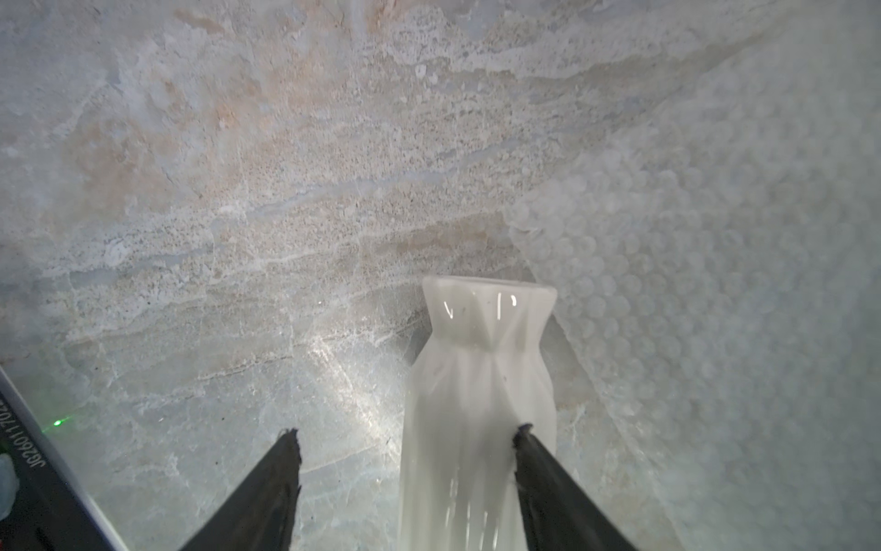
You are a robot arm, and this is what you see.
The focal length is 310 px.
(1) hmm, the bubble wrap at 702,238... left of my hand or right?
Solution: right
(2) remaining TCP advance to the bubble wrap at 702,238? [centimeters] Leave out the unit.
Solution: 7.8
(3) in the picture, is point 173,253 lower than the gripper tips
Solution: no
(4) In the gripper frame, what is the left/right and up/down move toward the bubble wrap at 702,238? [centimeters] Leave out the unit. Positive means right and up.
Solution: 13.3, 3.7
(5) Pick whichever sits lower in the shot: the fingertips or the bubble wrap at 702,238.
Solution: the fingertips
